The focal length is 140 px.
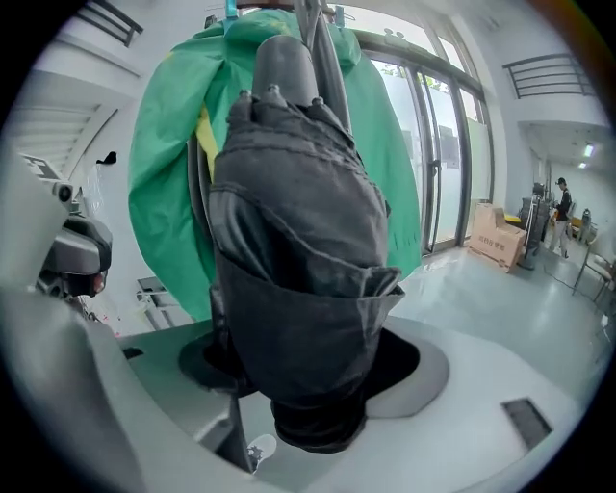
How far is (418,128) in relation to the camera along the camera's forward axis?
114.2 centimetres

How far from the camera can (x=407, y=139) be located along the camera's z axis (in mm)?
1187

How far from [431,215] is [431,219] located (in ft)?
0.168

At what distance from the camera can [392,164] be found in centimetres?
24.7

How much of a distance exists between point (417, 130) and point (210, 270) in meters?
2.128

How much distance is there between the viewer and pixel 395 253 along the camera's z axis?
281 millimetres

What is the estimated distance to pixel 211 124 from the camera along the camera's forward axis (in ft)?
0.438

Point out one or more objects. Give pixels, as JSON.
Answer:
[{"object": "umbrella", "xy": [298, 240]}]

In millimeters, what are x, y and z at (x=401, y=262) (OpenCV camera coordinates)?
(207, 41, 288)

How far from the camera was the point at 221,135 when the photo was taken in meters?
0.143

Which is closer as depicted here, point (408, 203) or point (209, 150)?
point (209, 150)

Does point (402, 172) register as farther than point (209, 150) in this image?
Yes

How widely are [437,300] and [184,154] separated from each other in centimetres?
191.8

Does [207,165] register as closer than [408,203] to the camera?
Yes

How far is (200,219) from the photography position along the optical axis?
0.601 feet

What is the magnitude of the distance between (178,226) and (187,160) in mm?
91

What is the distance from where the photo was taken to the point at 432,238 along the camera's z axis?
161.7cm

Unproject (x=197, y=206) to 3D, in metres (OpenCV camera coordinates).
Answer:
(-0.158, -0.053, 0.176)
